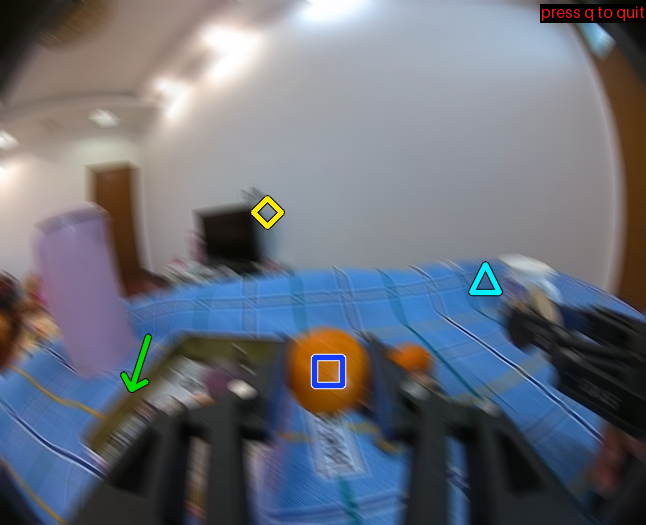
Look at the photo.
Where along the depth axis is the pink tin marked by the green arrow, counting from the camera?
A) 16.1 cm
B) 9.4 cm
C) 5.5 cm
A)
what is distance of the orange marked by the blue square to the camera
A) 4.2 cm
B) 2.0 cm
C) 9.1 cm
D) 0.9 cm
C)
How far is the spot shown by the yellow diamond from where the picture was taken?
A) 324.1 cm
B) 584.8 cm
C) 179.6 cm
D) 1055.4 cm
C)
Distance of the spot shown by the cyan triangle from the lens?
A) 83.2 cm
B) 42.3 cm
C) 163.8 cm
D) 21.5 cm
B)
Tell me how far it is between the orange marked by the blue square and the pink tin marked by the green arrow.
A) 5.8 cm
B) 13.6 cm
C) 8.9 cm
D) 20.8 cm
D)
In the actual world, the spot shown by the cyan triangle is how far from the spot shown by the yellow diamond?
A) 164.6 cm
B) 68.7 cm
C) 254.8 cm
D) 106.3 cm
A)
